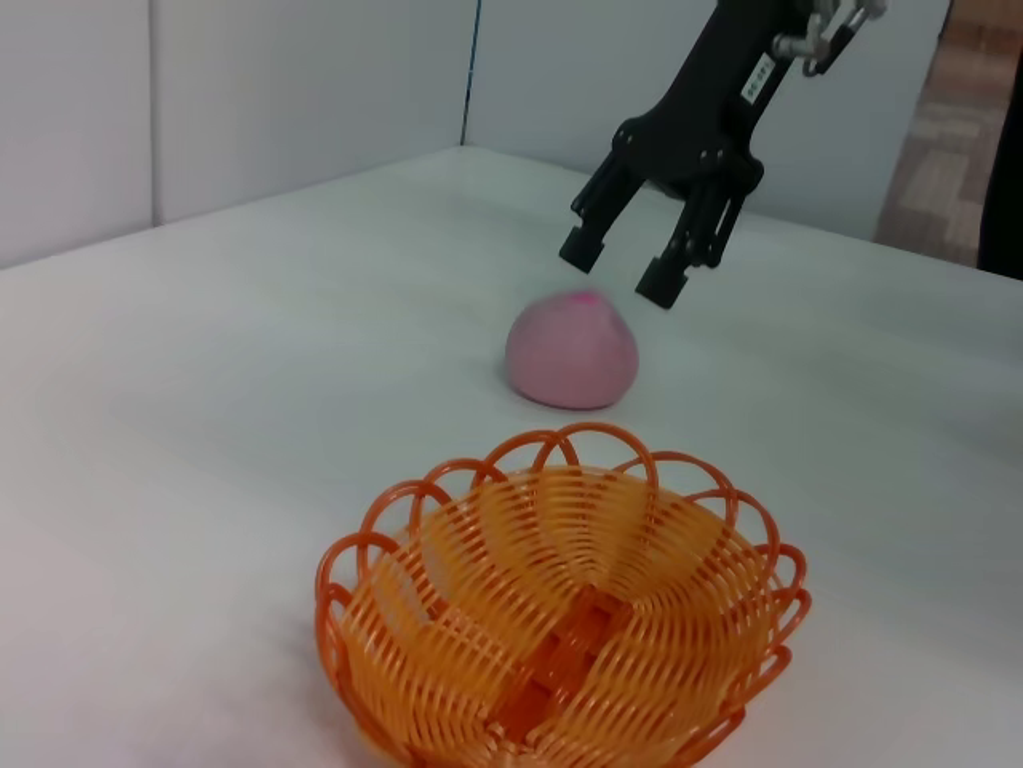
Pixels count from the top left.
1. Would the peach go between two walls 0.1 meters apart?
yes
2. What is the direct line distance between the basket located at (478, 608) and the peach located at (573, 351)? Answer in meters. Digits only.
0.162
3. Is it the basket or the peach that's farther from the camera?
peach
